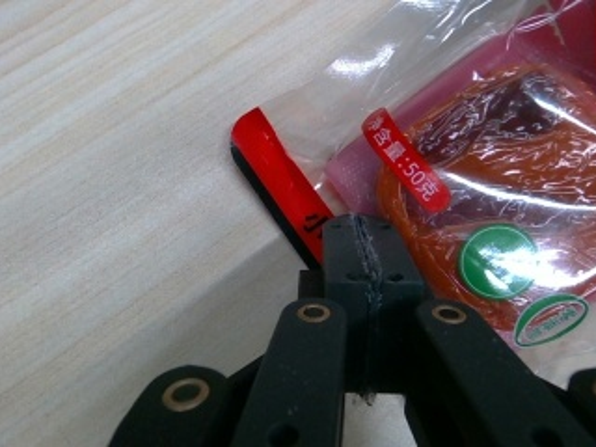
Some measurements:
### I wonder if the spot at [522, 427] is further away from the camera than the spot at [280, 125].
No.

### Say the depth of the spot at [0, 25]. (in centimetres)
It's 12.7 cm away.

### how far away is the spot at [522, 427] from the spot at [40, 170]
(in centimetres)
Estimated: 12.9 cm.

